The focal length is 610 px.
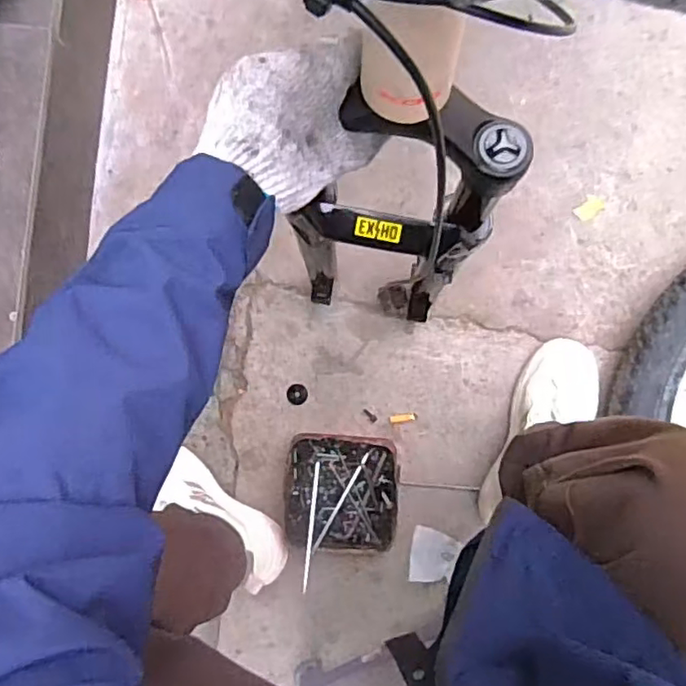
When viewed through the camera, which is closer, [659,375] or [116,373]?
[116,373]

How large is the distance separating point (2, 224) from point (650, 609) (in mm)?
812

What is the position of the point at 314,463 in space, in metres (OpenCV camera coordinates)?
(-0.041, 0.172, 0.874)

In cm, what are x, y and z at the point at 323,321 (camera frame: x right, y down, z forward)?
(-2.8, -3.1, 88.7)

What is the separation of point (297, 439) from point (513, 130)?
57.1cm

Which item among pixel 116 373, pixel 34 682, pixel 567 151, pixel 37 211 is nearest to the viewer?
pixel 34 682

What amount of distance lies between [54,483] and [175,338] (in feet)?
0.299

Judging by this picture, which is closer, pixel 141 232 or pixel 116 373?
pixel 116 373

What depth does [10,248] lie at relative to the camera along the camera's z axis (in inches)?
30.91

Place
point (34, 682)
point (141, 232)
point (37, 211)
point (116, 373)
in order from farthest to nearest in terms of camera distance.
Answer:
point (37, 211), point (141, 232), point (116, 373), point (34, 682)

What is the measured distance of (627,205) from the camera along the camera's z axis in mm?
872

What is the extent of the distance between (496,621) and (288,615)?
0.573 metres

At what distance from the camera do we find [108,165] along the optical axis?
91.6 centimetres

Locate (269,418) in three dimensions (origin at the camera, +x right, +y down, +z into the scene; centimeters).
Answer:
(-10.8, 11.1, 89.7)

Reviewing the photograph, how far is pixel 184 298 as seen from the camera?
1.092 ft

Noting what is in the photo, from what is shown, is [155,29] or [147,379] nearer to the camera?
[147,379]

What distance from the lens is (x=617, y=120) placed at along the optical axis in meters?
0.874

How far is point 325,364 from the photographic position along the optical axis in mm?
891

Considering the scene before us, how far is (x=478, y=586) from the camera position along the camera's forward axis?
1.393ft

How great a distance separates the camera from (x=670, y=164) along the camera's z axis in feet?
2.837

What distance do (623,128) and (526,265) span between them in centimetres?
23.9

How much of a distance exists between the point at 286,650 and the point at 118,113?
83.1 centimetres

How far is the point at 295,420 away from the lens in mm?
894
